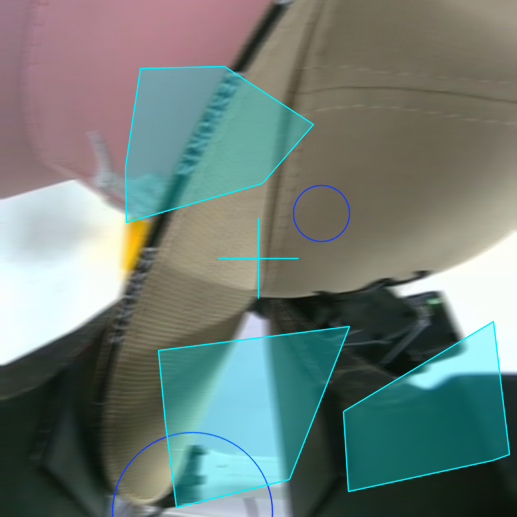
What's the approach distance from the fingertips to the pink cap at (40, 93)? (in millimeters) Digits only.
38

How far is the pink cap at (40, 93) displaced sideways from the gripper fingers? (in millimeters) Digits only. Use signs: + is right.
-48

